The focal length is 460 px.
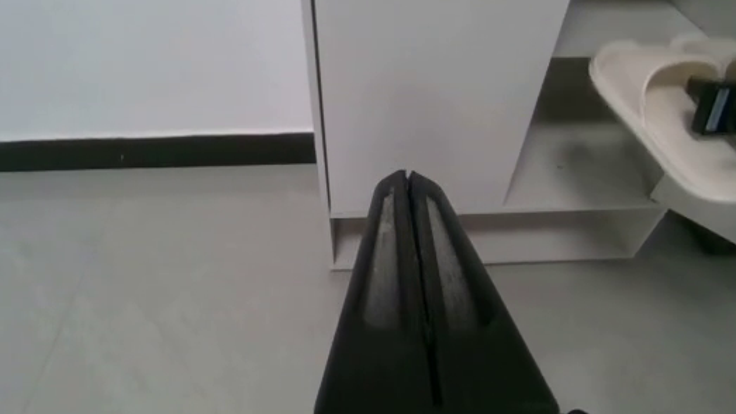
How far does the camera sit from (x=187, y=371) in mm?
514

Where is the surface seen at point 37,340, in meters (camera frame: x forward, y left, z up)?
(0.534, 0.393, -0.158)

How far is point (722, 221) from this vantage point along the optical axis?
1.552ft

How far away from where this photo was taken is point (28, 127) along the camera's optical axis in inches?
25.11

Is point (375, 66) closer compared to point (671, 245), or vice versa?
point (375, 66)

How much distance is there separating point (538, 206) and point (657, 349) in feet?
0.769

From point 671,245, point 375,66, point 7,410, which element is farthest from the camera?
point 671,245

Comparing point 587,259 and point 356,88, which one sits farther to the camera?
point 587,259

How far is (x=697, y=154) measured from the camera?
0.307 m

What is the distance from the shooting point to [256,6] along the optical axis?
54.1 centimetres

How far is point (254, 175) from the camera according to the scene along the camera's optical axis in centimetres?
68.8

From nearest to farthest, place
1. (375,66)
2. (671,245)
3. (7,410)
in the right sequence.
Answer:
1. (375,66)
2. (7,410)
3. (671,245)

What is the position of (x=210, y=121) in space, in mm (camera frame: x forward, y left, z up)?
(649, 226, 122)

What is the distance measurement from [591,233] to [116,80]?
675mm

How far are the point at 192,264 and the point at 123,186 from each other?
0.184 metres

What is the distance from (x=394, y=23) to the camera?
346mm

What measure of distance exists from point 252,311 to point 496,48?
1.326 feet

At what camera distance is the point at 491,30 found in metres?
0.356

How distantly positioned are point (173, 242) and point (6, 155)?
11.63 inches

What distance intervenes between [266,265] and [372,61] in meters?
0.332

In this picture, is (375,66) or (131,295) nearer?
(375,66)

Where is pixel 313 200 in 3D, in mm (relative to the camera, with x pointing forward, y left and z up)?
(664, 81, 9)

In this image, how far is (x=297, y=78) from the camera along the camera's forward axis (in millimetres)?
613
